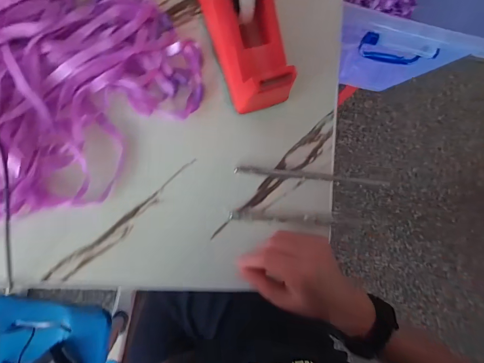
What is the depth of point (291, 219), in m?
0.343
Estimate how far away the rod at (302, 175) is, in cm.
35.9
